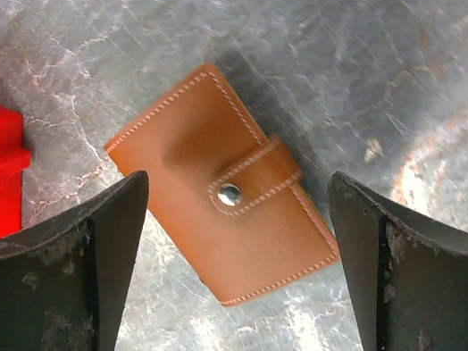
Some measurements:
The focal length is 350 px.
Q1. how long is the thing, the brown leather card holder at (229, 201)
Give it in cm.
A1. about 10.5 cm

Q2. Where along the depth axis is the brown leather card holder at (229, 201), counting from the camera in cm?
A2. about 15.9 cm

